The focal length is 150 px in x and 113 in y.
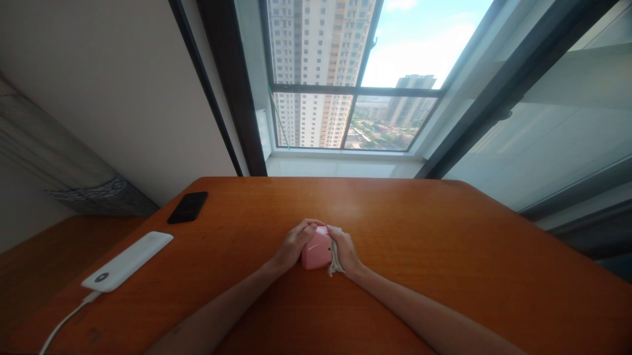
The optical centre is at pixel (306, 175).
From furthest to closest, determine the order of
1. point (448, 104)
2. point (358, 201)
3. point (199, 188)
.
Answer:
point (448, 104) → point (199, 188) → point (358, 201)

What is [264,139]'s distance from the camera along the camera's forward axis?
2001 millimetres

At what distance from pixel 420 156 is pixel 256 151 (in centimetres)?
256.8

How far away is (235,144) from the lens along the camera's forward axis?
63.3cm

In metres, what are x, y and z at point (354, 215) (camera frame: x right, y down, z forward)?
(0.156, 0.171, 0.493)

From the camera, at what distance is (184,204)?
21.30 inches

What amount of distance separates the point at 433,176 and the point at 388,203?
54.0cm

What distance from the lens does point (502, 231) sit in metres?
0.456

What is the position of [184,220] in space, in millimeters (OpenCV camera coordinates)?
(-387, 188, 483)

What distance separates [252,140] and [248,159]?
134 mm

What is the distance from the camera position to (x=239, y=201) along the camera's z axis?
0.552 metres

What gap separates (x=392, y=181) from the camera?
0.676 metres

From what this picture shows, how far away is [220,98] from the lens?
19.85 inches

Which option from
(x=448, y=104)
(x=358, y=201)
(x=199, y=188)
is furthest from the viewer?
(x=448, y=104)

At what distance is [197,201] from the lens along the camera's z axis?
55.5cm

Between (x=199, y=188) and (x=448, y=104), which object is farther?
(x=448, y=104)

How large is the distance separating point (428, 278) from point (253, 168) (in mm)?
777

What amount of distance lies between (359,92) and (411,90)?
756 millimetres

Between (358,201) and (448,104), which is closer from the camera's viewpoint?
(358,201)

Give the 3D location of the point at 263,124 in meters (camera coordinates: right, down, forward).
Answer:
(-0.521, -0.837, 1.879)

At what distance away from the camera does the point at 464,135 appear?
67.0 centimetres

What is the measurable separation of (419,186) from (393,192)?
5.70 inches
